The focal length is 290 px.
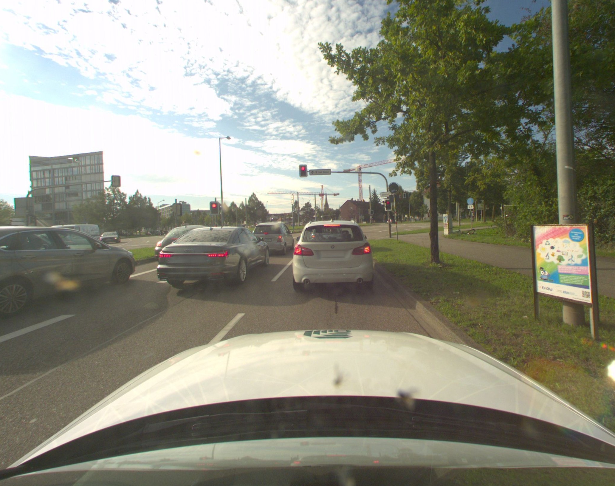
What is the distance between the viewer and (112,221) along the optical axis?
227ft

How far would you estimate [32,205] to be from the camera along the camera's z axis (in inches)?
1002

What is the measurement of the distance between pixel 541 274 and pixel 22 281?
8.28 metres

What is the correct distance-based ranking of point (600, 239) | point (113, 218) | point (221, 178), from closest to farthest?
point (600, 239) → point (221, 178) → point (113, 218)

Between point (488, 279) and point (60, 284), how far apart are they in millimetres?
8857

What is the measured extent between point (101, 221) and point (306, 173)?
61885 millimetres

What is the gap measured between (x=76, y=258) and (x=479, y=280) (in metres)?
8.76

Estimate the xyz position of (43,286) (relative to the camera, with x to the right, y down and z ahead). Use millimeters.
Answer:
(-5014, 788, 5925)

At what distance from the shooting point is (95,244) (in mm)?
7237

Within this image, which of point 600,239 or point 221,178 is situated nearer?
point 600,239

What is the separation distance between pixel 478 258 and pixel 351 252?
5.35 m

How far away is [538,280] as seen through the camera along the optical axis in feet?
11.8

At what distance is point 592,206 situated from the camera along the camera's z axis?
8.21 metres

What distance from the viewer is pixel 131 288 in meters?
7.49

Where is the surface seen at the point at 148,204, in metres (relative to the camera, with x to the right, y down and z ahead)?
(-43.41, -10.81, 81.83)

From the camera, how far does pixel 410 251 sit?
37.8 feet

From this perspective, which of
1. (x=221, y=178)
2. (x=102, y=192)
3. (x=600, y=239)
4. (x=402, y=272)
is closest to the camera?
(x=402, y=272)

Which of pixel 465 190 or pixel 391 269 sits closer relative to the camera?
pixel 391 269

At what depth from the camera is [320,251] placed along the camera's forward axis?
228 inches

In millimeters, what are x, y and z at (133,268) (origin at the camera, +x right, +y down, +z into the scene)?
(-4823, 681, 8458)

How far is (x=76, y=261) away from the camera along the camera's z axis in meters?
6.58

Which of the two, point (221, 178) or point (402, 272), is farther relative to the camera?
point (221, 178)

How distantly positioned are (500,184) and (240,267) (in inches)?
393
